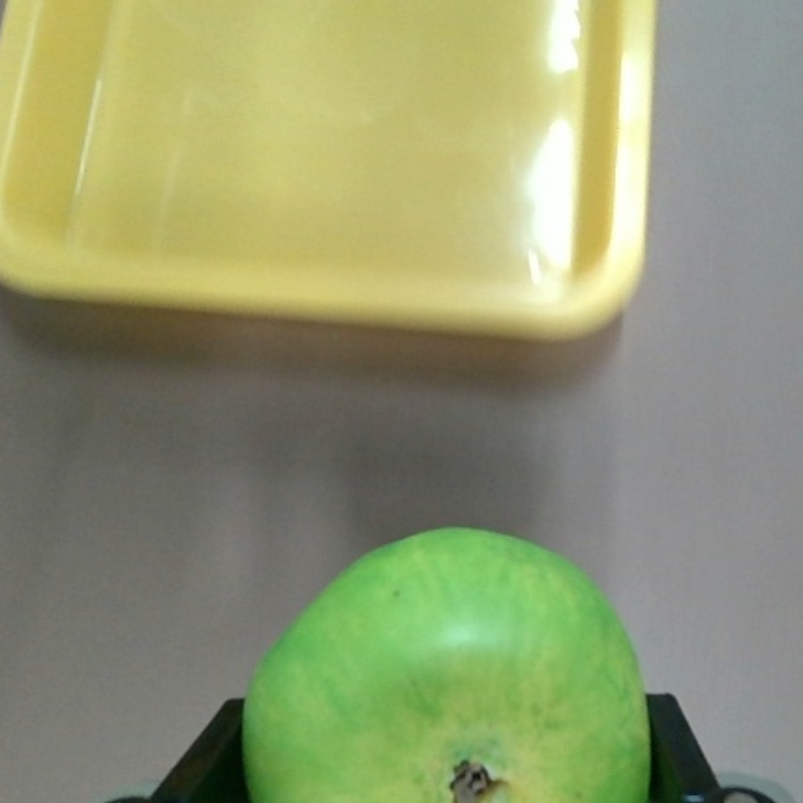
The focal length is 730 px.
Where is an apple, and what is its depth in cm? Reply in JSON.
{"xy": [447, 732], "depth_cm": 11.2}
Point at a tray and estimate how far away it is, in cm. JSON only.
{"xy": [409, 164], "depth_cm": 30.3}
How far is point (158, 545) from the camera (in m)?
0.277
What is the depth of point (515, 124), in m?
0.307
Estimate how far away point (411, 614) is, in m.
0.116
